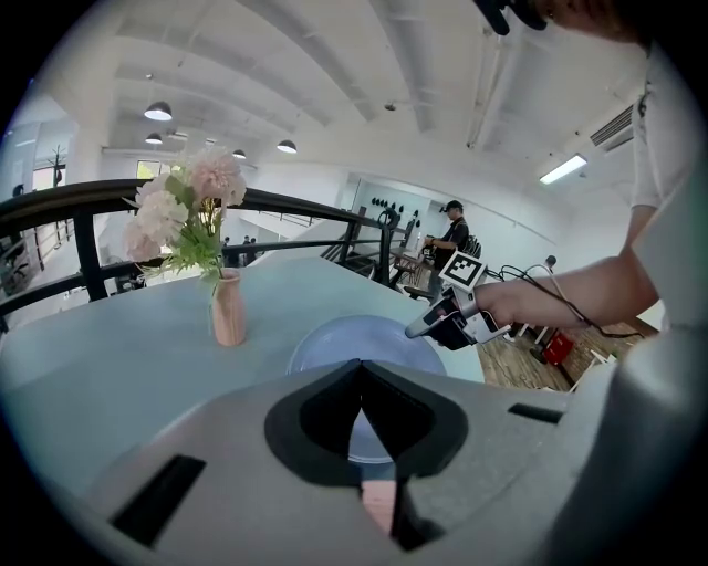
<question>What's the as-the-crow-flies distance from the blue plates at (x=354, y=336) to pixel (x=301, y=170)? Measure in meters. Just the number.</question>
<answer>6.05</answer>
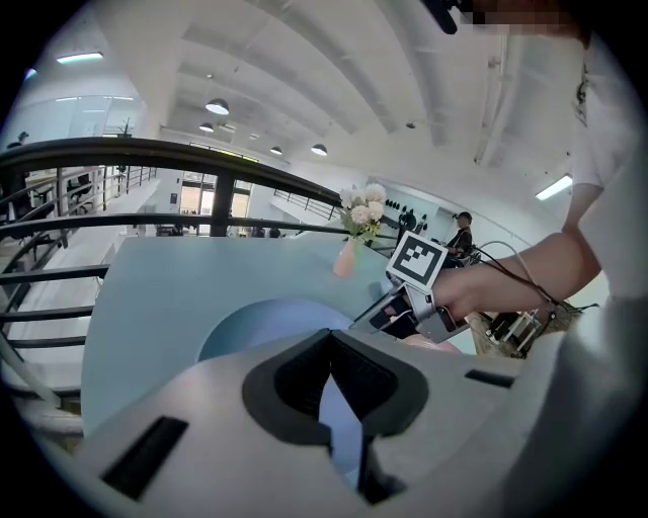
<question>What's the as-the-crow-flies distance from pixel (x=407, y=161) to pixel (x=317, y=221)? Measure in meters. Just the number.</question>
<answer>3.77</answer>
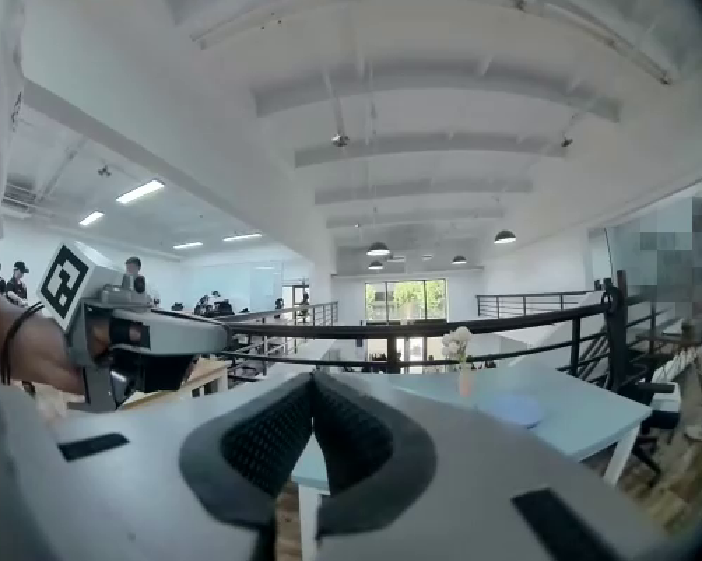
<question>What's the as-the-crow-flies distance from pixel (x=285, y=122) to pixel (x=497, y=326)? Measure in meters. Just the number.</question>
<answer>3.47</answer>
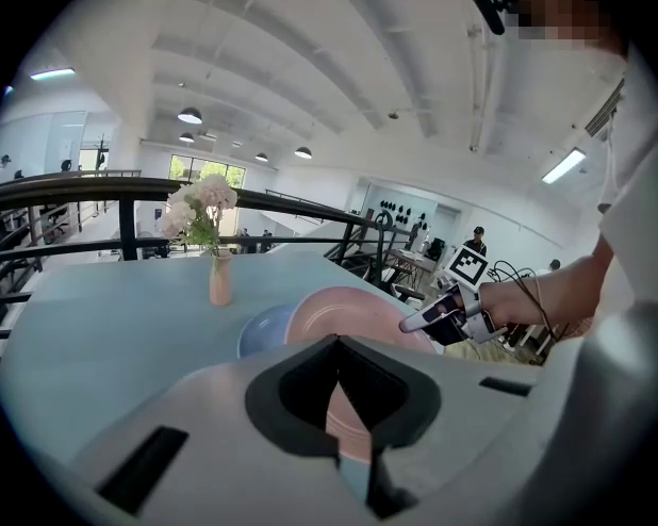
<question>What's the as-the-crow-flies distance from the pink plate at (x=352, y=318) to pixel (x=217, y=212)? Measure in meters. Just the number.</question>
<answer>0.32</answer>
